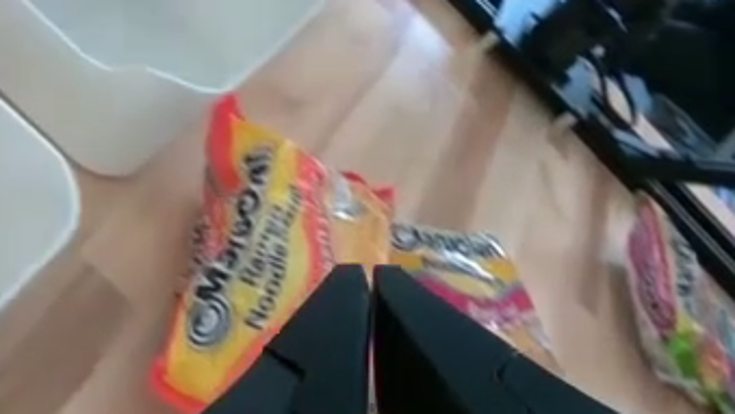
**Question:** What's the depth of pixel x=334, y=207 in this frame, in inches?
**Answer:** 13 inches.

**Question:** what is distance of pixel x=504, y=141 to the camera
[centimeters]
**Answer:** 60 centimeters, roughly.

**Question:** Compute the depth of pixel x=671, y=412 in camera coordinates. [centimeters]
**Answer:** That's 55 centimeters.

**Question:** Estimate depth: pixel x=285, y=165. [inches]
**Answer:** About 12 inches from the camera.

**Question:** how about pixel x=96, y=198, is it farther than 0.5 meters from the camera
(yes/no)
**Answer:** no

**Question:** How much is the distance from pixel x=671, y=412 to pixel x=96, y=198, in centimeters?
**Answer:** About 45 centimeters apart.

